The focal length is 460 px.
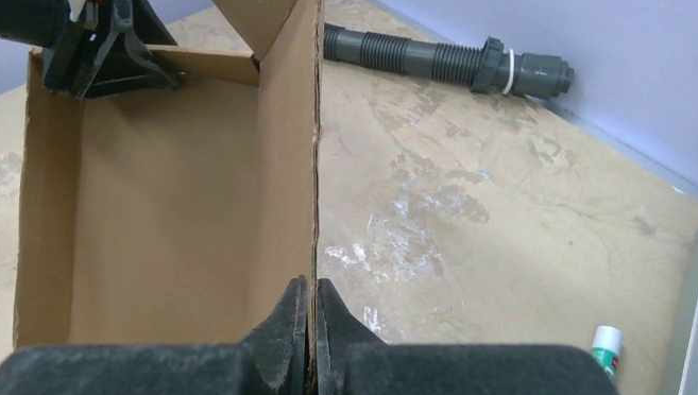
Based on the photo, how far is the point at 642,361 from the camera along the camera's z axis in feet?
1.29

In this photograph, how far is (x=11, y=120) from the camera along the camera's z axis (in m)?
0.61

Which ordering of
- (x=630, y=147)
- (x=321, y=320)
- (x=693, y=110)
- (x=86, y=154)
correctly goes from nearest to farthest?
(x=321, y=320) < (x=86, y=154) < (x=693, y=110) < (x=630, y=147)

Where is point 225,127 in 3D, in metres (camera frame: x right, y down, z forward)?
(-0.091, -0.051, 0.334)

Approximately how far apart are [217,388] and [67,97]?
0.38 meters

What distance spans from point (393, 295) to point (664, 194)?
308 mm

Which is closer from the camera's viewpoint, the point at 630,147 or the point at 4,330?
the point at 4,330

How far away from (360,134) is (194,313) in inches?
12.57

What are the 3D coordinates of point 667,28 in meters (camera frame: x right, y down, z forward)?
(0.314, -0.168, 0.472)

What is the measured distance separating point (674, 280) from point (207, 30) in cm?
69.7

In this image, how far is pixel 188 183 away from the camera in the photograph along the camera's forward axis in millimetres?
336

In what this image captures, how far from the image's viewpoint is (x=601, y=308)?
42.3 cm

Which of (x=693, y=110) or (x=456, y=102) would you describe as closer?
(x=693, y=110)

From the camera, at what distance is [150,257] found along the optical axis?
0.33 metres

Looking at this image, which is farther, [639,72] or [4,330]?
[639,72]

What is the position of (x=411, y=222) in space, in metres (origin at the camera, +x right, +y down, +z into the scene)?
(0.064, 0.026, 0.486)

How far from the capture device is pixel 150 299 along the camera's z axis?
0.33 m

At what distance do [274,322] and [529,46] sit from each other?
60.8 cm

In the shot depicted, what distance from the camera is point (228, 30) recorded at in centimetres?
72.9

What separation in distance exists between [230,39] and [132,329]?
0.52 metres

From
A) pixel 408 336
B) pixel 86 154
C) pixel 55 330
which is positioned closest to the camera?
pixel 55 330

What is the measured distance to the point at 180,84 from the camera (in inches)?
13.48

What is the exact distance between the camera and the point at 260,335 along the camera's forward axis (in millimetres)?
91
